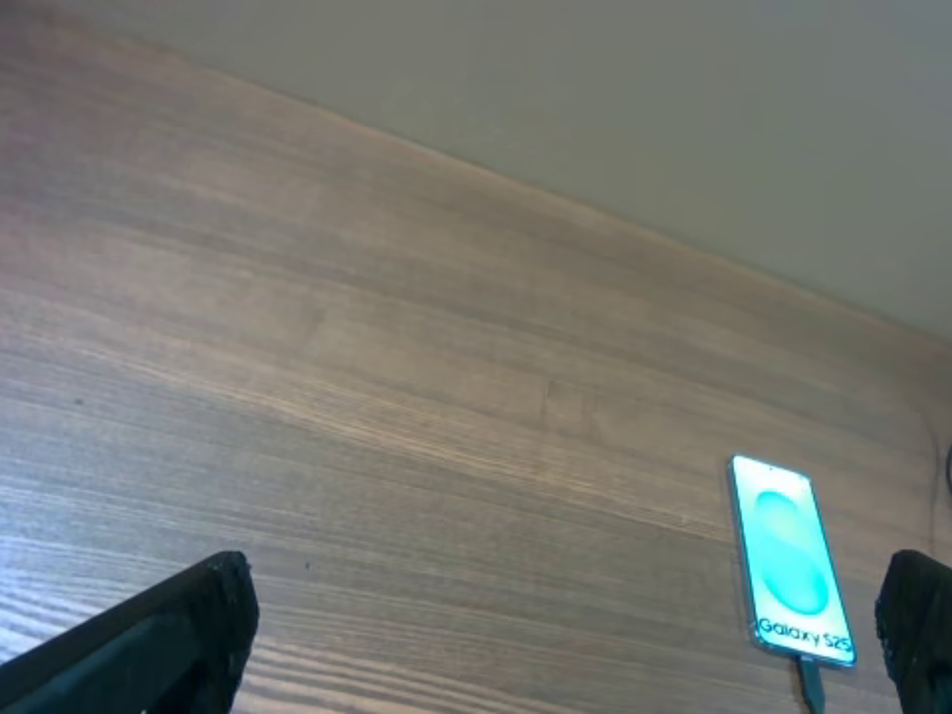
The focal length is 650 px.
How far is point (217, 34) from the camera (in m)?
0.585
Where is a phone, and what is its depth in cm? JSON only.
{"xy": [798, 625], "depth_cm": 38.8}
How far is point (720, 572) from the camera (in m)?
0.405
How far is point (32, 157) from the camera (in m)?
0.434
